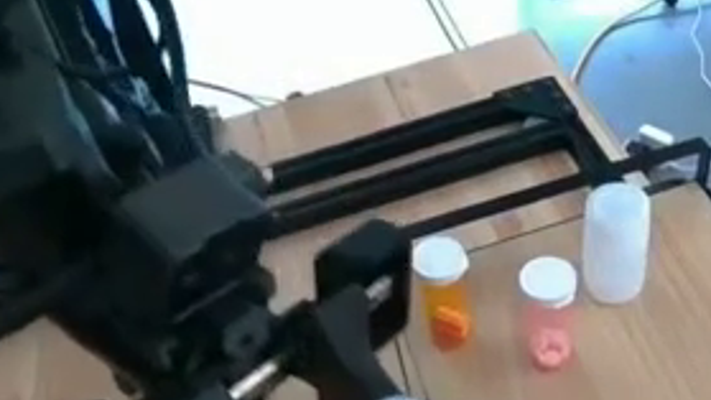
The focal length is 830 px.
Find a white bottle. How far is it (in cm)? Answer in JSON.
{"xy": [615, 205], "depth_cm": 40.9}
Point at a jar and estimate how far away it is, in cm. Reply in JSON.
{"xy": [549, 281], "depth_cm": 38.4}
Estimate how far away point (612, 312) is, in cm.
44.2
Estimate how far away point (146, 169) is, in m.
0.311
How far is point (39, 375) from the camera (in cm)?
64.6
